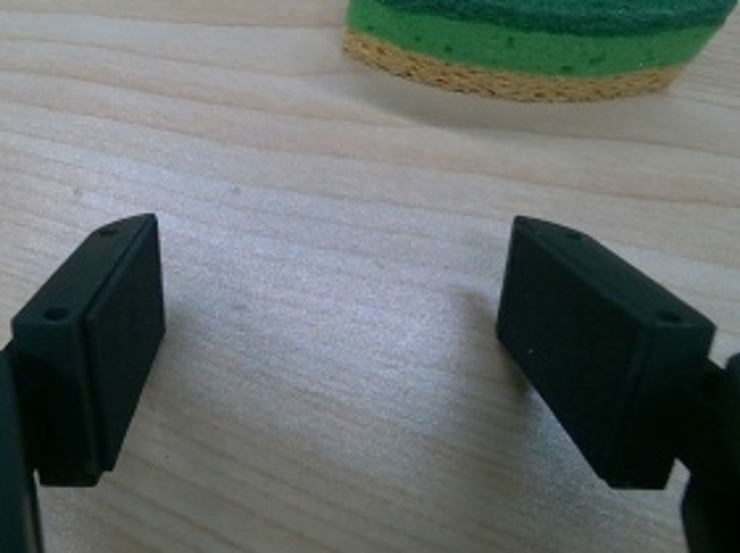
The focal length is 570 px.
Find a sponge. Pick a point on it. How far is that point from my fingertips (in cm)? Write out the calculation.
Where the fingertips would meet: pixel (331, 270), depth ≈ 11.2 cm
Sponge: pixel (533, 6), depth ≈ 11.4 cm
Ahead = object depth - fingertip depth = 11.4 - 11.2 = 0.2 cm
Right of the fingertips ≈ 4.1 cm
Down from the fingertips ≈ -5.3 cm
Distance = √(ahead² + right² + down²) = √(0.2² + 4.1² + (-5.3)²) = 6.7 cm
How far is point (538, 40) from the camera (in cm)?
11.8
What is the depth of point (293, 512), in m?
0.094
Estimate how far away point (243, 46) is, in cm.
14.3
